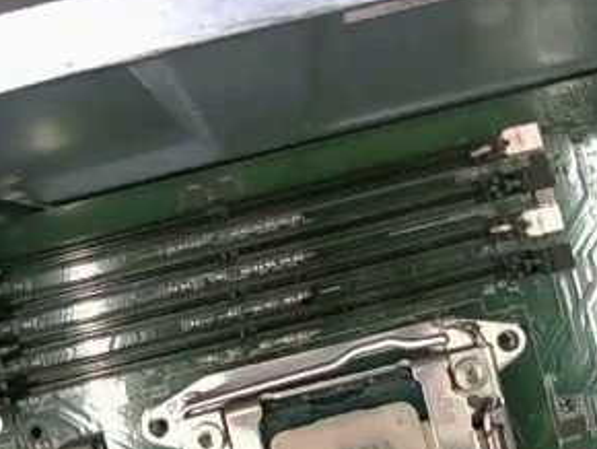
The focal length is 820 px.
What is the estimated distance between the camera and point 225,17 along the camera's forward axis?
6.7cm

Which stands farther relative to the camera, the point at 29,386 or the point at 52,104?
the point at 29,386

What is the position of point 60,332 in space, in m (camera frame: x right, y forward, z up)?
(-0.062, 0.213, -0.028)

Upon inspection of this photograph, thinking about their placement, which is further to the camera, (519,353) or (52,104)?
(519,353)

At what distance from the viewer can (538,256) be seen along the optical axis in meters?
0.213

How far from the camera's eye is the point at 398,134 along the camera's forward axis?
0.708 feet

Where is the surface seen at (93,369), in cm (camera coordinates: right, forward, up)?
(-5.4, 21.4, -3.8)

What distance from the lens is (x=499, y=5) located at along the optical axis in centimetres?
12.6

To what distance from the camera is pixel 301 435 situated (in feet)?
0.679

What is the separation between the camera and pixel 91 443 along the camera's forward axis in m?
0.209

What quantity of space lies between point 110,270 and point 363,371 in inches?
2.80

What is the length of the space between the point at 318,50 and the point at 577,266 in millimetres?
122

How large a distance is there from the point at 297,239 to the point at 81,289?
0.058 metres

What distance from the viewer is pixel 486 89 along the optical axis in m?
0.209

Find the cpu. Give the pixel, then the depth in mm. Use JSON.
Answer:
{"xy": [353, 443], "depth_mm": 207}

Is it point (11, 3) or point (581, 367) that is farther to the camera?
point (581, 367)

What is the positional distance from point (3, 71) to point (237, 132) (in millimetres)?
118

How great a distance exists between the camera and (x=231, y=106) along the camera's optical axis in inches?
6.03
